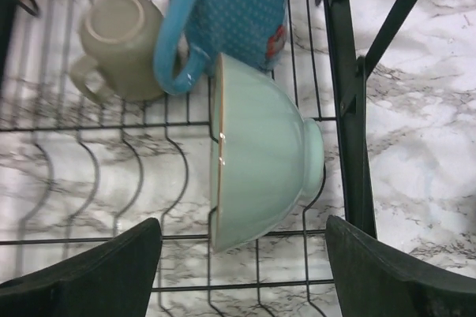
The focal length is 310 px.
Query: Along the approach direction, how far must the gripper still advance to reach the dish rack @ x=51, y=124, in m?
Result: 0.136
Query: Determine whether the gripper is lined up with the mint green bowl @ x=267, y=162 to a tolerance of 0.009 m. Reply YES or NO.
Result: NO
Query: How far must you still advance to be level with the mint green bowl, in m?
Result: 0.025
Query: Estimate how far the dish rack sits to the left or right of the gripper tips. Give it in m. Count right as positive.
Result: -0.174
